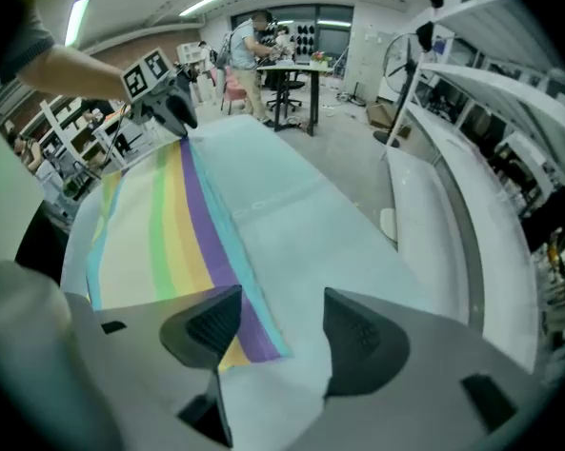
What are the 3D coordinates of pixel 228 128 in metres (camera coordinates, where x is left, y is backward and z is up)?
(0.140, -0.314, 0.248)

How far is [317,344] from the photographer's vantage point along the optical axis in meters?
0.107

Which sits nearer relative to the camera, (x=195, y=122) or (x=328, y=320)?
(x=328, y=320)

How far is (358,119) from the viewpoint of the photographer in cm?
188.4

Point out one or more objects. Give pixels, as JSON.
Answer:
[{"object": "person", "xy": [246, 50]}]

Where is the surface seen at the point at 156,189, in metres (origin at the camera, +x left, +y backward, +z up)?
(0.220, -0.200, 0.061)

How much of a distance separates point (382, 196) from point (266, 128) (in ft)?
3.733

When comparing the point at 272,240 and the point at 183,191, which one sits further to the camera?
the point at 183,191

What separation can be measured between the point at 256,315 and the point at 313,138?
5.922 feet

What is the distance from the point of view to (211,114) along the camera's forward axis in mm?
2143

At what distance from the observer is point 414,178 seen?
90.7 centimetres

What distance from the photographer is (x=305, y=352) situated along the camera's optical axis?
104mm

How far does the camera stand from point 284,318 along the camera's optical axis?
121 millimetres

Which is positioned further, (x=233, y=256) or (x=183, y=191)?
(x=183, y=191)

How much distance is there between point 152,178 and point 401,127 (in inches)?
112.51

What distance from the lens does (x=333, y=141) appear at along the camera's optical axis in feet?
4.825

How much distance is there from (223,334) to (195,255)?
0.344ft

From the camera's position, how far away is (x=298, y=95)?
2.494 m
